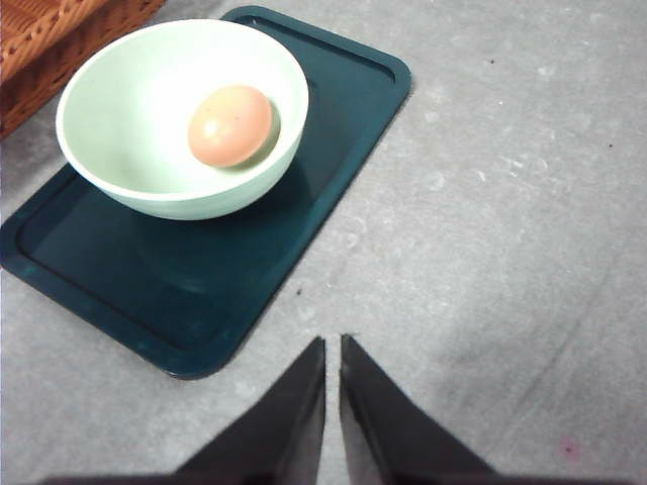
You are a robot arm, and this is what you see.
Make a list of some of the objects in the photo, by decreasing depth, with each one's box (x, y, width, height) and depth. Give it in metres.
1. light green bowl: [56, 19, 252, 200], 0.272 m
2. brown wicker basket: [0, 0, 164, 139], 0.266 m
3. brown egg: [188, 85, 84, 82], 0.264 m
4. dark green tray: [0, 7, 410, 371], 0.255 m

